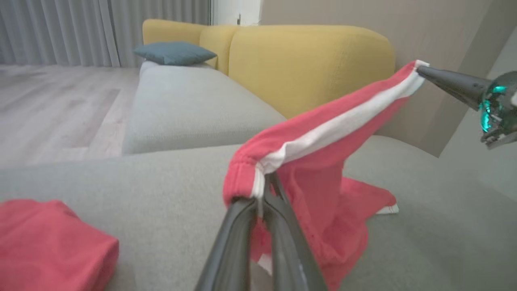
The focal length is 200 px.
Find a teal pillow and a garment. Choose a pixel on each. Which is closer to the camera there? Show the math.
Teal pillow: pixel (176, 53), depth ≈ 144.2 cm
Garment: pixel (58, 255), depth ≈ 14.8 cm
Compare the depths: 14.8 < 144.2
Closer to the camera: garment
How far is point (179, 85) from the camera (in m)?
0.88
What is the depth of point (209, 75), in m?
1.22
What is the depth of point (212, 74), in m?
1.31
